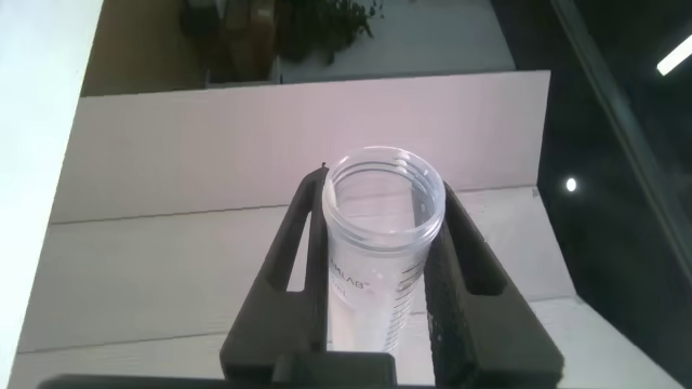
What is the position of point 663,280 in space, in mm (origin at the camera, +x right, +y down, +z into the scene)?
(2618, 670, 2842)

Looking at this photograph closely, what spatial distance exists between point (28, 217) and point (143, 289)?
85.4cm

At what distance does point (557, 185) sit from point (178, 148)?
3.95 meters

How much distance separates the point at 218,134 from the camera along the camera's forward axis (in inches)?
44.04

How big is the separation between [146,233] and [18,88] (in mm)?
917

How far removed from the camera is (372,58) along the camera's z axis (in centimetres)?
396.7

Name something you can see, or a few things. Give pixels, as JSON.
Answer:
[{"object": "tube", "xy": [368, 292]}]

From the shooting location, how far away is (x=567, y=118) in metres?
3.65

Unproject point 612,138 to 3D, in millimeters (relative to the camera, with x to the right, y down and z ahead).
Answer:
(2475, -550, 3194)

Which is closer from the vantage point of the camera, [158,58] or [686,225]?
[158,58]

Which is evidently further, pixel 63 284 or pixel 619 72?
pixel 619 72

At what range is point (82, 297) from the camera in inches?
41.20

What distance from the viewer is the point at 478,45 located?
4.17m

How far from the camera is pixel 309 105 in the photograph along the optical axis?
3.670ft

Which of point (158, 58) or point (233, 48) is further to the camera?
point (233, 48)

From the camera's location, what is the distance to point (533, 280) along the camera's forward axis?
1.15 metres

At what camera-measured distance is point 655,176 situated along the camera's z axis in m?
2.93

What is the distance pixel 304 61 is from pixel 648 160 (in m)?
3.40
